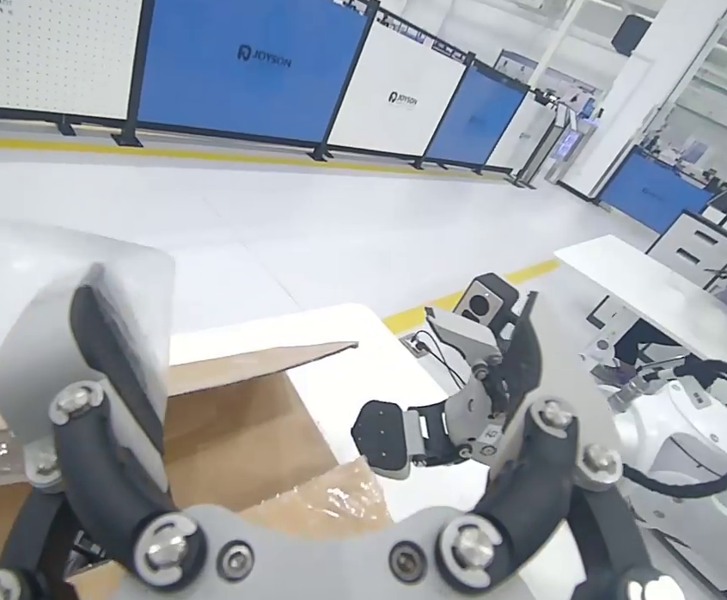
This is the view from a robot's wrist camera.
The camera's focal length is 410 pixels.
The scene depth at point x=101, y=192 is 6 feet.
The Euclidean distance from point x=323, y=481 to point x=266, y=289 measures 5 feet.
Measured from the camera, point x=323, y=481 is 1 foot away.
By my estimate, point x=266, y=289 is 6 feet from the camera.
Point x=583, y=247 has a depth from the camera of 5 feet.
